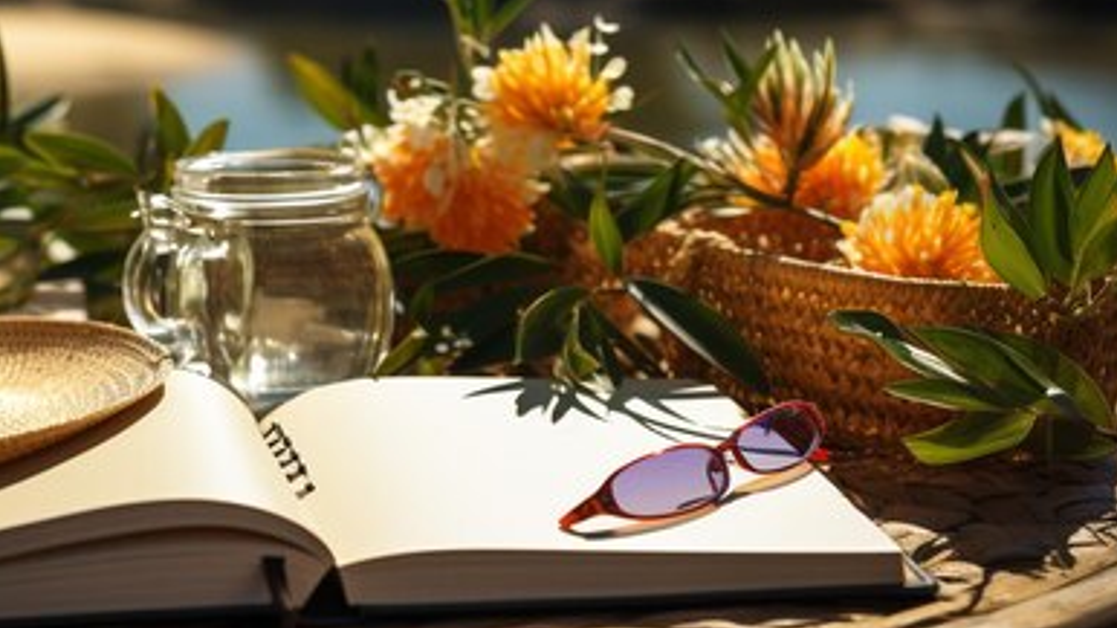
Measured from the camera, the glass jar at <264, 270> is 135cm away.
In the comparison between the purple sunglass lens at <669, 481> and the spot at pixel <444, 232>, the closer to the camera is the purple sunglass lens at <669, 481>.
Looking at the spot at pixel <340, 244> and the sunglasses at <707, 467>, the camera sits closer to the sunglasses at <707, 467>.
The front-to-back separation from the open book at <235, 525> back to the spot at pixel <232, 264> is 26cm.
